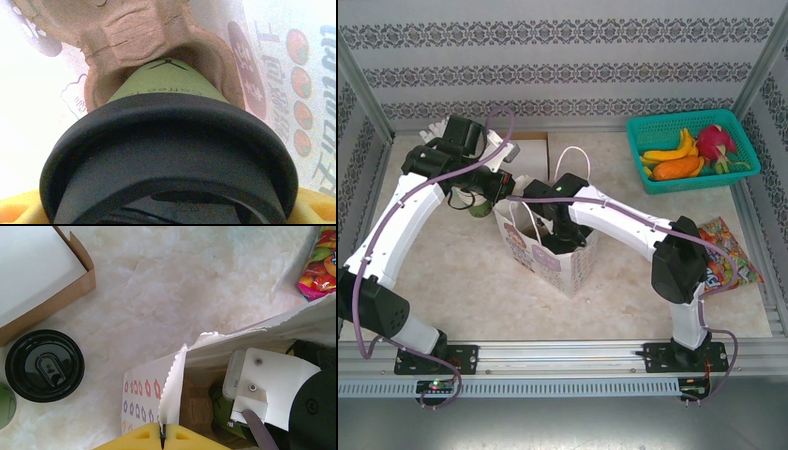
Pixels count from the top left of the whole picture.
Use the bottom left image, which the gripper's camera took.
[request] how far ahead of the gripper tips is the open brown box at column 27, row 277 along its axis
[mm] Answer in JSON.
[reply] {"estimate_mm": 252}
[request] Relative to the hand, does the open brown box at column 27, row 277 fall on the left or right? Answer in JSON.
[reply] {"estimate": "left"}
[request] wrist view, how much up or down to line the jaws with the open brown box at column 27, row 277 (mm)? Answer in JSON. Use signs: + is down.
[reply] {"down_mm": -23}
